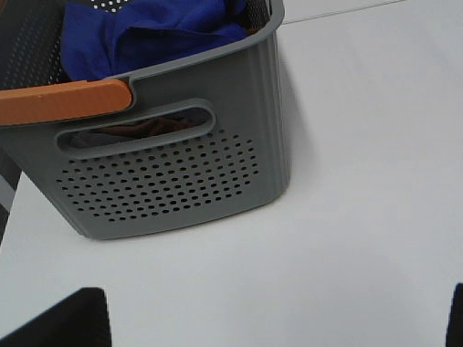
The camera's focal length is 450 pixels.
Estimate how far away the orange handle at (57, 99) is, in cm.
30.9
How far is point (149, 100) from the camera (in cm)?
32.1
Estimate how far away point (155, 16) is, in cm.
57.1
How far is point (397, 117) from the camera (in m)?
0.533
